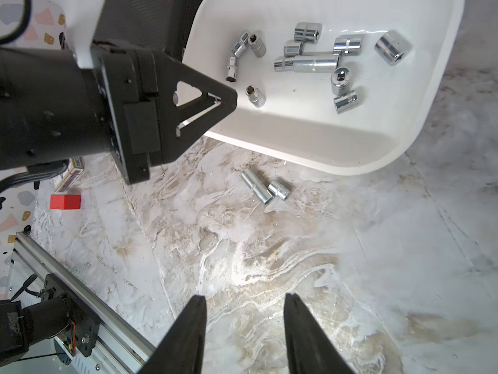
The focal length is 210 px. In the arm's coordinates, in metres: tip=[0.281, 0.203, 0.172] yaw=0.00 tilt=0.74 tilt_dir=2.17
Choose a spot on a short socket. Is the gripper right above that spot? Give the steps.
Short socket: pixel (342, 74)
Where the gripper would land: (312, 251)
Error right in the image ≈ 0.041 m
Error up in the image ≈ 0.171 m
Image right, in the arm's axes = (cos(yaw), sin(yaw)) = (cos(0.00), sin(0.00)) = (1.000, 0.000)
Image up, in the arm's axes = (-sin(yaw), cos(yaw)) = (0.000, 1.000)
Move = error right * image right + error up * image up = 0.041 * (1.000, 0.000) + 0.171 * (0.000, 1.000) = (0.041, 0.171) m
Goal = tip + move = (0.281, 0.203) + (0.041, 0.171) = (0.322, 0.374) m
Length of the move = sqrt(0.041^2 + 0.171^2) = 0.176 m
Lined up (within 0.02 m)? 0.176 >= 0.02, so no
